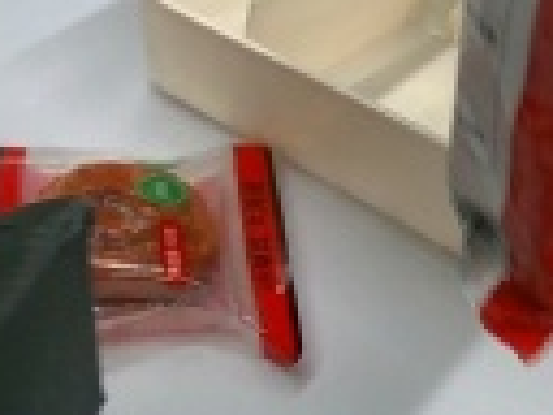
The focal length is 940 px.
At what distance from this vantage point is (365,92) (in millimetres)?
404

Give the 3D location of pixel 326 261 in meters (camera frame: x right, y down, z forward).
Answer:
(0.018, 0.020, 0.331)

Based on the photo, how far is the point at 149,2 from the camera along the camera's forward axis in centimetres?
35.8

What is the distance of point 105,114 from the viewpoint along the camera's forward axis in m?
0.385

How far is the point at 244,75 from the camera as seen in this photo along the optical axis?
1.138 feet

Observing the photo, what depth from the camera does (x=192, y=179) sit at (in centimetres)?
33.4

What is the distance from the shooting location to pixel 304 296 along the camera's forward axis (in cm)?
31.8

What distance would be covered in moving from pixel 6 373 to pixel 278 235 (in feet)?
0.788

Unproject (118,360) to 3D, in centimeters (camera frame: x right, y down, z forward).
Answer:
(-4.9, 4.8, 29.2)

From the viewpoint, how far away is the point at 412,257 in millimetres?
335

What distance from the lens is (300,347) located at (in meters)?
0.286

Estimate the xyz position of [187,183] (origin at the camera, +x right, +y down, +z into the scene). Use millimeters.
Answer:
(-30, -7, 328)

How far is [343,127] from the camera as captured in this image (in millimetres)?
328
